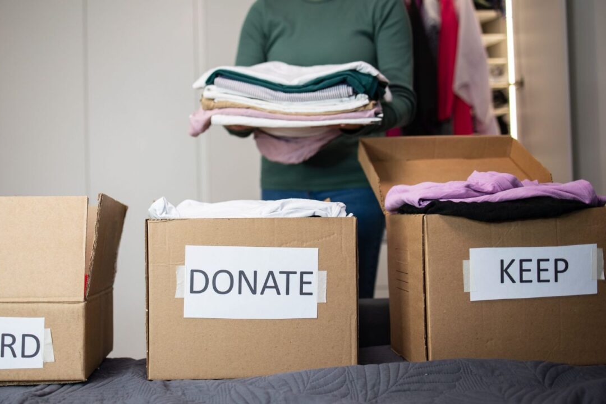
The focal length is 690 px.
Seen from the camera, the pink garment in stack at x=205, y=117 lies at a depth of 5 feet.
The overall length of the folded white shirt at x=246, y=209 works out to 1 foot.
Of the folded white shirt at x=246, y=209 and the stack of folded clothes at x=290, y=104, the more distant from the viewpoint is the stack of folded clothes.
